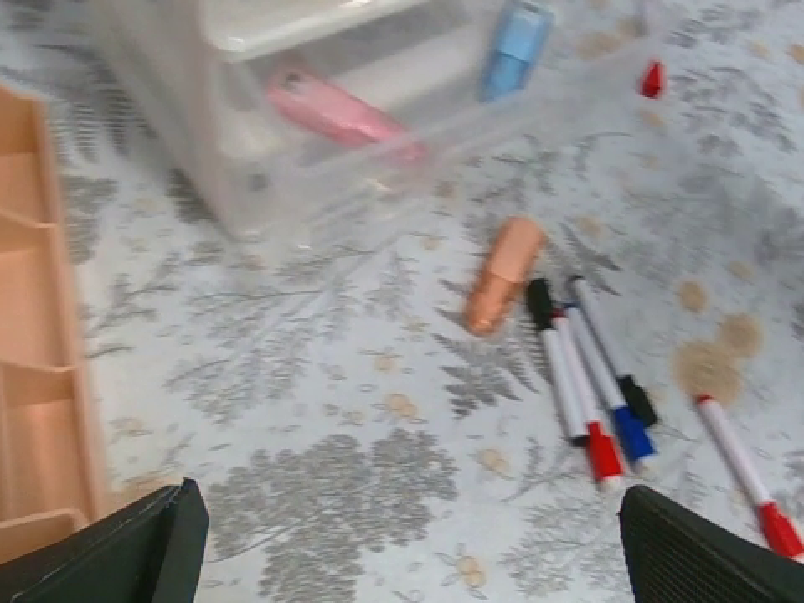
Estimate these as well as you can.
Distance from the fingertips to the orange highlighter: 30.4 centimetres.
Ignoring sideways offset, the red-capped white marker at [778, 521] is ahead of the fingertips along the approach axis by 12.8 centimetres.
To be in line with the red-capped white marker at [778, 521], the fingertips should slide 20.6 centimetres to the right.
